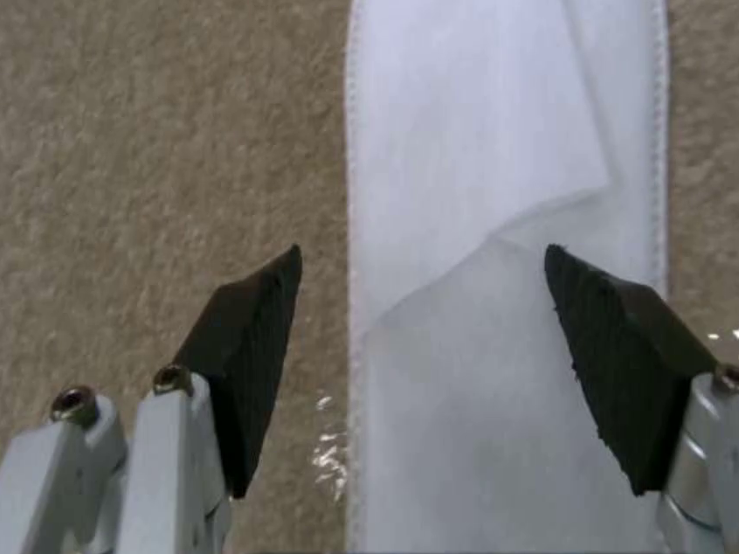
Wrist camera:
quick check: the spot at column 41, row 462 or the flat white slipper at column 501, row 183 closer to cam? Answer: The spot at column 41, row 462
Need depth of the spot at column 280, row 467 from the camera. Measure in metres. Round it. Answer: 0.15 metres
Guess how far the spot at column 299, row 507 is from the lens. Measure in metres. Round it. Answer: 0.14 metres
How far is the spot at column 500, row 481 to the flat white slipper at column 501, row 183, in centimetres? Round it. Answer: 7 centimetres
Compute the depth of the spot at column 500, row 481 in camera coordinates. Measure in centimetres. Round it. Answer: 13 centimetres
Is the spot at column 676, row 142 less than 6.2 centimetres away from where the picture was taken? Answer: No
